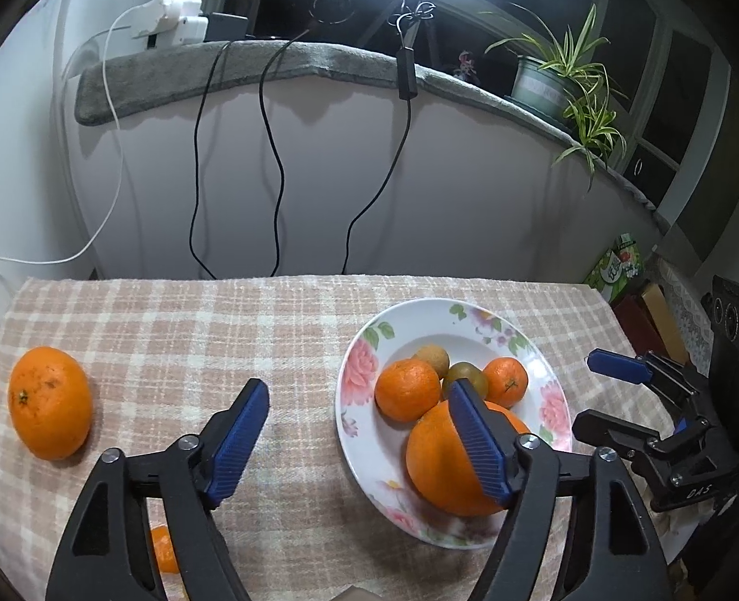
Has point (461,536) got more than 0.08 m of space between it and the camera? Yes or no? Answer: Yes
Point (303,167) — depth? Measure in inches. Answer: 13.8 in
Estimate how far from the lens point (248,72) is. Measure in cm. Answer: 23.0 cm
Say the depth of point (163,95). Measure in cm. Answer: 21.1 cm
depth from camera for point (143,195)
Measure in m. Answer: 0.298 m
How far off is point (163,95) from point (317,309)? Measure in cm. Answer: 30.8 cm
